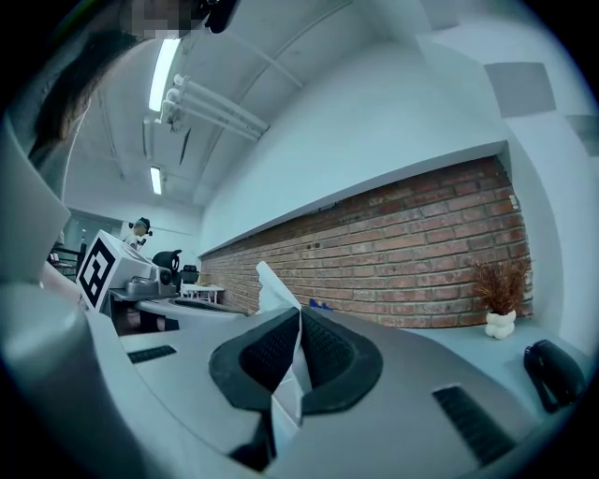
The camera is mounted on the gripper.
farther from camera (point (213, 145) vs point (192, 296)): Point (213, 145)
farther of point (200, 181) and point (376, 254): Point (200, 181)
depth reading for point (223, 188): 254 cm
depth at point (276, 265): 115 cm
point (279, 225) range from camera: 121 cm
